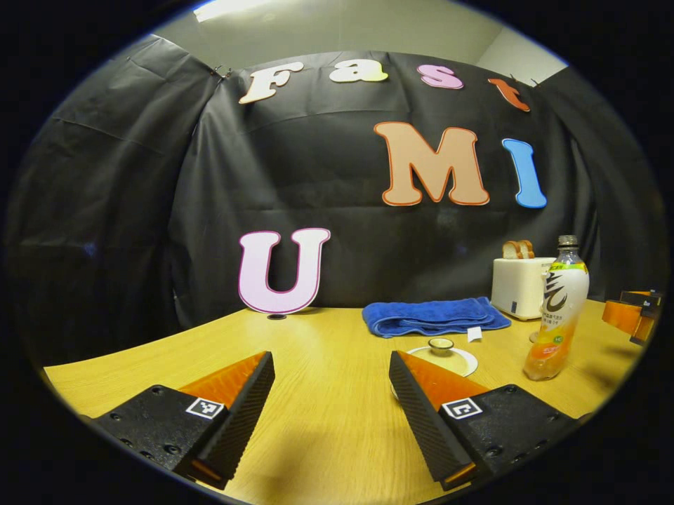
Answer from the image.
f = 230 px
[request] Not the pixel distance, the real one: how far is point 517,297 from the teacup located at 442,348?
[reply] 0.435 m
[request] What distance separates the teacup located at 442,348 from the camera?
[reply] 0.193 m
[request] Given point 396,271 and point 356,367, return the one farther from the camera.
[reply] Point 396,271
[request] How far apart are point 507,259 and point 280,106 in real space, point to point?
[reply] 1.077 m
[request] What is the depth value of point 280,106?
[reply] 0.749 m
[request] What distance separates point 199,245 from the camera?
[reply] 0.786 m
[request] Can you tell if point 295,311 is more than 0.39 m away from the camera? Reply YES or NO.
[reply] YES
[request] Estimate depth: point 507,259.
[reply] 0.559 m
